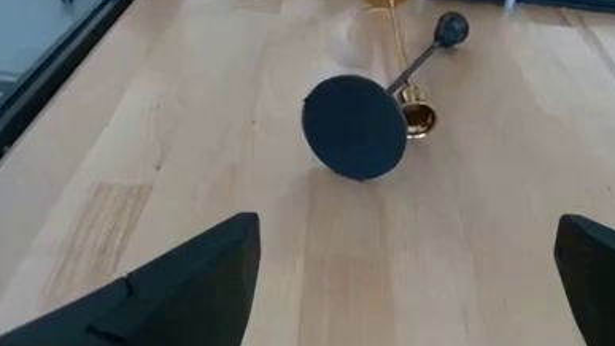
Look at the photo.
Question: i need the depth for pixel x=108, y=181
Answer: Looks like 0.322m.

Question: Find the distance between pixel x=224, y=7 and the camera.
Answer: Around 0.516m.

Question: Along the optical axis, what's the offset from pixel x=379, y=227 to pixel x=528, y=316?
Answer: Depth difference is -0.043m.

